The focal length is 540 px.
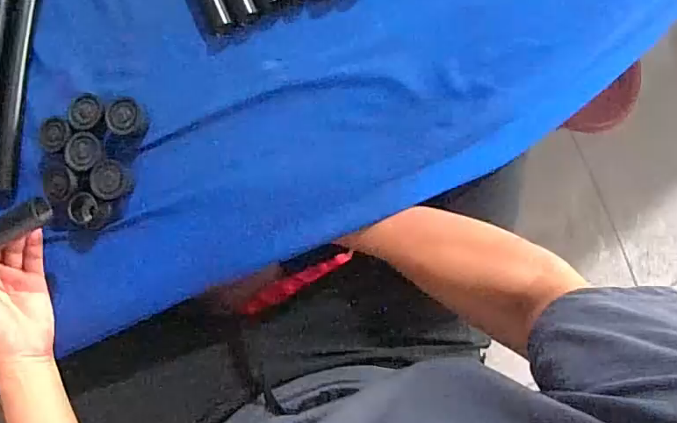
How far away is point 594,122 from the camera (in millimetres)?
930

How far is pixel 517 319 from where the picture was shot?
39.1 cm

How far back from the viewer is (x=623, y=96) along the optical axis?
2.968 feet

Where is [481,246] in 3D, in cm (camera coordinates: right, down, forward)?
(11.3, 2.8, 41.4)

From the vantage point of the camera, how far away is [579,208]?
1.142 metres

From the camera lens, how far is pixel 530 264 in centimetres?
39.4

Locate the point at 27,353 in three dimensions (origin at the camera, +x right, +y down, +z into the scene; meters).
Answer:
(-0.268, 0.134, 0.408)

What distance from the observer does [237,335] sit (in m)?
0.544

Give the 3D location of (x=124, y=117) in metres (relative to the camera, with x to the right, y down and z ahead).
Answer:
(-0.186, -0.081, 0.438)

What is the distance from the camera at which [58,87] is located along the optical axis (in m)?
0.463

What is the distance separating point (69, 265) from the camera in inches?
17.82

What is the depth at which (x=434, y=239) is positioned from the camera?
1.431 feet
